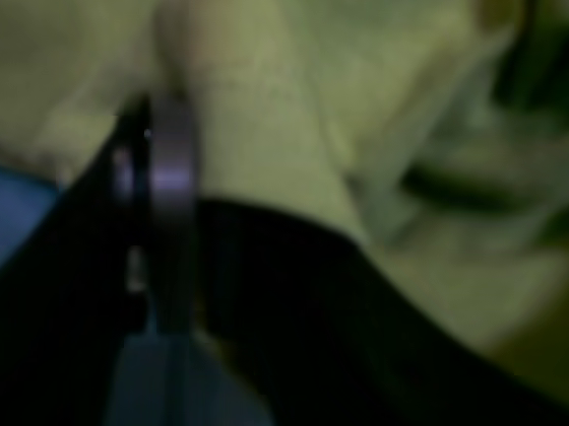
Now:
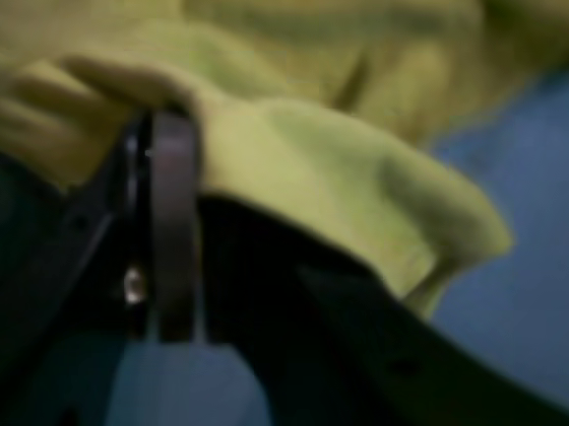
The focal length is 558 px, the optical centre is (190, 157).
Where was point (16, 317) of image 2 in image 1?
on the gripper
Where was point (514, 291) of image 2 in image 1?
out of view
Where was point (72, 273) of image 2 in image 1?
on the gripper
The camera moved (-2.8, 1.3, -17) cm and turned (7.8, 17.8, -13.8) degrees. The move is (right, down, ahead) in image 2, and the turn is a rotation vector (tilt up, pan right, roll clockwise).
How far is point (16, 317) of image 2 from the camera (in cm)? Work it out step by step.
In image 1: it moves with the camera, so can't triangulate
Depth by eye ≈ 6.4 cm
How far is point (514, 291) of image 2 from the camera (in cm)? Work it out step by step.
In image 1: out of view, so can't triangulate
Depth by eye ≈ 23.0 cm
